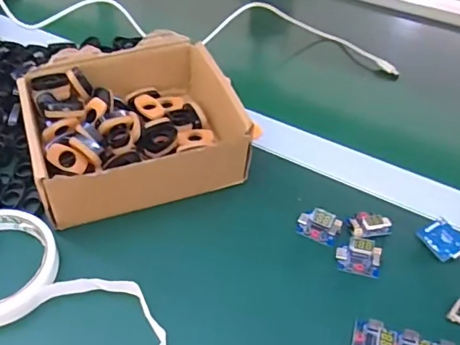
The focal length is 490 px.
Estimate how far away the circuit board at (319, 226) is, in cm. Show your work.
Edge pixels: (298, 216), (339, 234)
Actual span ≈ 3.3 cm
Span in the image = √((339 - 298)² + (234 - 216)²) = 45 px
Depth = focal length · actual span / span in the image = 490 · 3.3 / 45 = 35.9 cm
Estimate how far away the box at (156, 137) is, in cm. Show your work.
Edge pixels: (35, 185), (260, 128)
Actual span ≈ 19.6 cm
Span in the image = √((260 - 35)² + (185 - 128)²) = 232 px
Depth = focal length · actual span / span in the image = 490 · 19.6 / 232 = 41.4 cm
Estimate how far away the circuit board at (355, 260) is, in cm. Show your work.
Edge pixels: (335, 252), (381, 260)
Actual span ≈ 3.3 cm
Span in the image = √((381 - 335)² + (260 - 252)²) = 47 px
Depth = focal length · actual span / span in the image = 490 · 3.3 / 47 = 34.4 cm
